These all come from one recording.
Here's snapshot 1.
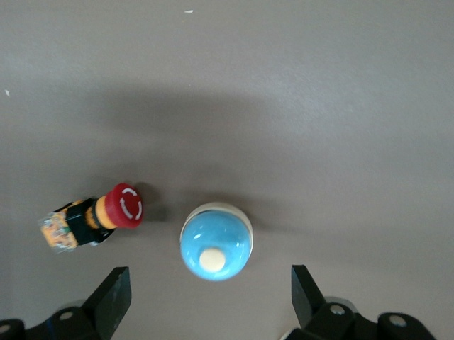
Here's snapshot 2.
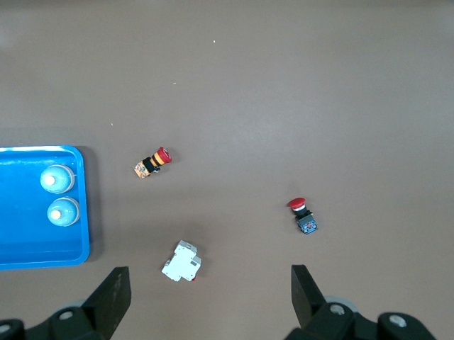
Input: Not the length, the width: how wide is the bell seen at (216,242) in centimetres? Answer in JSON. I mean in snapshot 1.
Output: {"value_cm": 6.1}
